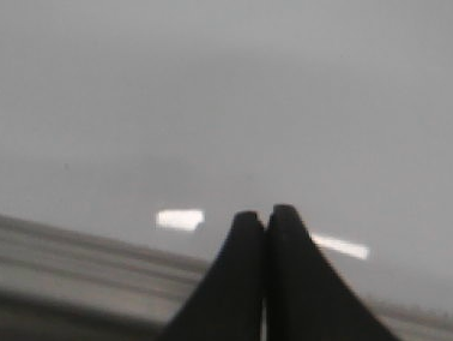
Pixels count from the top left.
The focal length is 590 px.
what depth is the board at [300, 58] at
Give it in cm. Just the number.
16.6

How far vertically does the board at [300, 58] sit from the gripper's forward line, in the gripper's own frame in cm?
2.2 up

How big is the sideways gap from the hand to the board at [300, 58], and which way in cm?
0.9 to the right

